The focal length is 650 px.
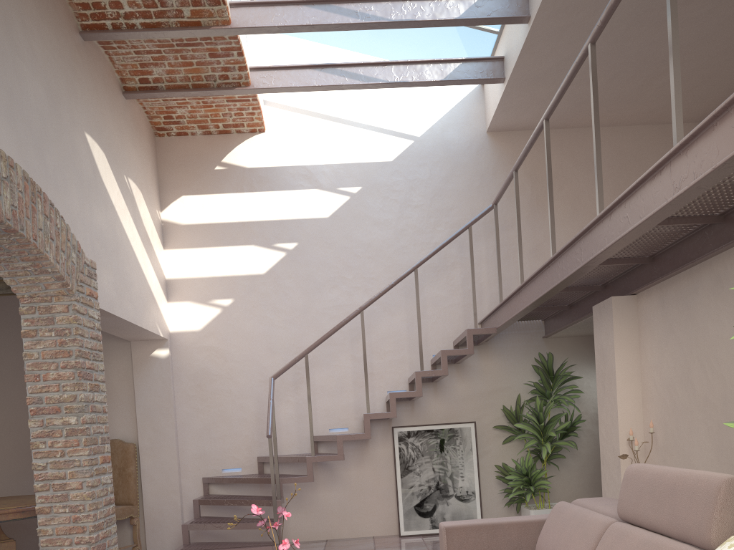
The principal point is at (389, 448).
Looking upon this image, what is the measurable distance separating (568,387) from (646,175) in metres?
3.74

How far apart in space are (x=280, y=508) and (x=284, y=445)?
396cm

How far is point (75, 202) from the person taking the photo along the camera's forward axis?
185 inches

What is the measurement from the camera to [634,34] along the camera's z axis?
532cm

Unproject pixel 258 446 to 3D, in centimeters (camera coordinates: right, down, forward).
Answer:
(-140, -2, 696)

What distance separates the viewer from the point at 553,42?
5.37 m

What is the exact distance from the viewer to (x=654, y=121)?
695 centimetres

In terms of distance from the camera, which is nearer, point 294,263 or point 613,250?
point 613,250

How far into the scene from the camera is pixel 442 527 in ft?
12.3

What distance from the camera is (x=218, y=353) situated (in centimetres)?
691

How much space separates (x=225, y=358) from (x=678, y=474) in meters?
5.40

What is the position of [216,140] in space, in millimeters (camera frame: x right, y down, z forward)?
(-1820, -3250, 6840)

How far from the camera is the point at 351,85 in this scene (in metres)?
5.97

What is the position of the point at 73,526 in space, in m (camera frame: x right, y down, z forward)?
(-2.24, 0.55, 4.61)

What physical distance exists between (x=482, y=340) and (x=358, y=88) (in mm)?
2637

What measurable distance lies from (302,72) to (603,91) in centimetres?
286

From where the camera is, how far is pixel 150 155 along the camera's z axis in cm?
658

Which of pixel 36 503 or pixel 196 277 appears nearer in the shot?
pixel 36 503

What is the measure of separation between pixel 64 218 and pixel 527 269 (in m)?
4.53

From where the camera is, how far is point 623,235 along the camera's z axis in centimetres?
315

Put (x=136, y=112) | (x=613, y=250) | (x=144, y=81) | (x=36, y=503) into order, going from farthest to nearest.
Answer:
(x=136, y=112) > (x=144, y=81) > (x=36, y=503) > (x=613, y=250)

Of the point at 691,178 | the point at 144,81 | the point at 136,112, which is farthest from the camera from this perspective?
the point at 136,112
